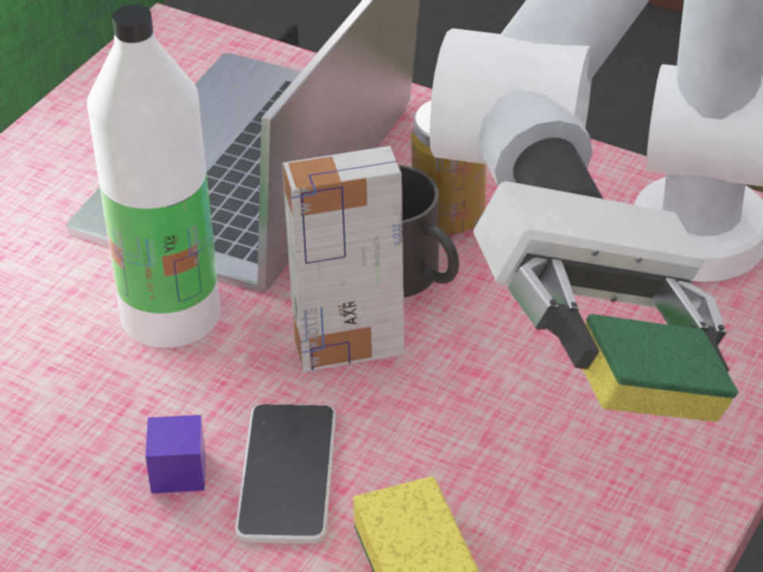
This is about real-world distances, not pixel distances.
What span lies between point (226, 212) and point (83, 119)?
0.23 meters

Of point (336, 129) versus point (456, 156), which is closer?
point (456, 156)

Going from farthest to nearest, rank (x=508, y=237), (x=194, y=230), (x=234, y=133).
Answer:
(x=234, y=133), (x=194, y=230), (x=508, y=237)

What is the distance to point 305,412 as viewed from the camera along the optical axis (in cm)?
150.6

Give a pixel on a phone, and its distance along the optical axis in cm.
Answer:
(287, 474), 145.5 cm

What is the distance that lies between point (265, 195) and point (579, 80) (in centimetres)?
37.4

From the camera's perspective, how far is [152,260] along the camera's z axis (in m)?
1.51

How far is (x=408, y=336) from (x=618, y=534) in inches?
10.95

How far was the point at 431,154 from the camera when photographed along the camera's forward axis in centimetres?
162.4

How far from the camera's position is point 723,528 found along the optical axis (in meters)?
1.42

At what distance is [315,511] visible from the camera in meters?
1.43

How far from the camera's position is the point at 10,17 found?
5.809 ft

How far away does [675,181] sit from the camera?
160.4cm

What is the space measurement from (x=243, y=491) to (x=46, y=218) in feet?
1.35

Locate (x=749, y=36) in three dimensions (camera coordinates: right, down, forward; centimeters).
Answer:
(30.0, -20.4, 149.3)

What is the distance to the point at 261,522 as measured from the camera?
141.8 centimetres

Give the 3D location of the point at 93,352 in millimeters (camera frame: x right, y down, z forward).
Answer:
(-249, 57, 1577)

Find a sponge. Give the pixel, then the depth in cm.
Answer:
[657, 369], 109.8 cm

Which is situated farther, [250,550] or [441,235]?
[441,235]
